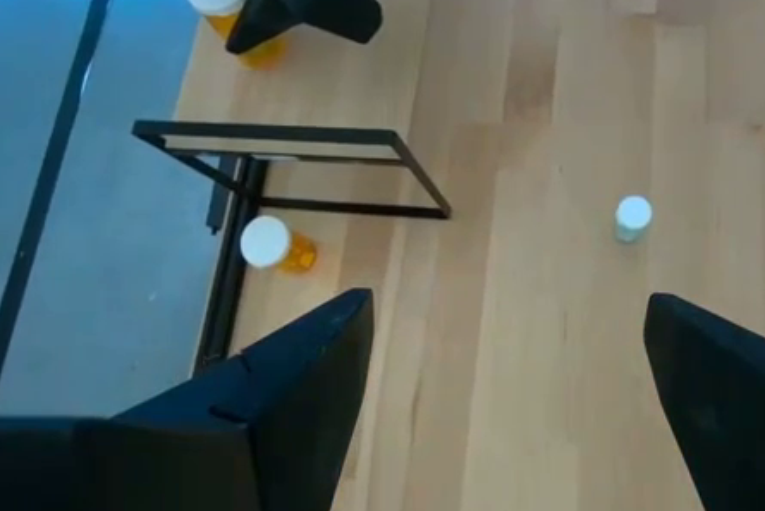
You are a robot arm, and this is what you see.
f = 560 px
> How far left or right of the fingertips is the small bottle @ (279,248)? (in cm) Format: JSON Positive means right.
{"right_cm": -16.6}
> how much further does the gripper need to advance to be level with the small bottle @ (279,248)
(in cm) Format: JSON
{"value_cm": 34.7}
